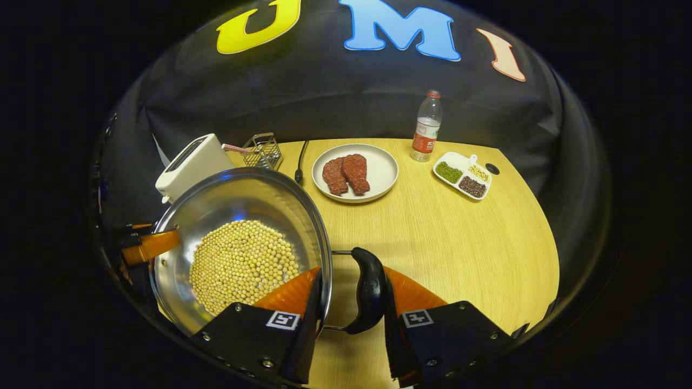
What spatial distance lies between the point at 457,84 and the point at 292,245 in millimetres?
640

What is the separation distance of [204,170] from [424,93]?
0.664 meters

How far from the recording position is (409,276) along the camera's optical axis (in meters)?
0.259

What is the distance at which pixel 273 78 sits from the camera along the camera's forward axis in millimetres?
359

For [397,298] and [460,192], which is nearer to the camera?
[397,298]

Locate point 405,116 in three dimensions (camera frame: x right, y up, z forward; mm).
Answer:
(190, 300, 482)

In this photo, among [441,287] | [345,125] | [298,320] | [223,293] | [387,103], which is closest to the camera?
[298,320]

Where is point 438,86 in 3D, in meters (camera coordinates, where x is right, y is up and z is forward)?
(0.279, 0.388, 0.365)

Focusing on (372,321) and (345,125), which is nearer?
(372,321)

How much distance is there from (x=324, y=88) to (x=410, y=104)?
270 millimetres

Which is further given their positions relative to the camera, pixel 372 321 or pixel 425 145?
pixel 425 145

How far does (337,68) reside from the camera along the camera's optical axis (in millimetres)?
360

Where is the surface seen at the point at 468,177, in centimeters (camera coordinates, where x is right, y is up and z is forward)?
(32.9, 6.5, 38.2)

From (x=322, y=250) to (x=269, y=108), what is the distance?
542 millimetres

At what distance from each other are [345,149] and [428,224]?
317mm

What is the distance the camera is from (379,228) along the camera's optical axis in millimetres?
335

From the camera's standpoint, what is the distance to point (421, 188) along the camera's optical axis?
15.40 inches

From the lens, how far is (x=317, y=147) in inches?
21.39

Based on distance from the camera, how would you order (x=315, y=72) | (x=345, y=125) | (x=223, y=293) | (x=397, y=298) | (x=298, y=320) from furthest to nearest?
(x=345, y=125) → (x=315, y=72) → (x=223, y=293) → (x=397, y=298) → (x=298, y=320)

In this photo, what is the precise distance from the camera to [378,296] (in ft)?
0.323

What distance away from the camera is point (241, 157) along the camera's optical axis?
52.3 cm

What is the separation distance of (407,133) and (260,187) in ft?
1.690

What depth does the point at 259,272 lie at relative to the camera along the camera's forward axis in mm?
183
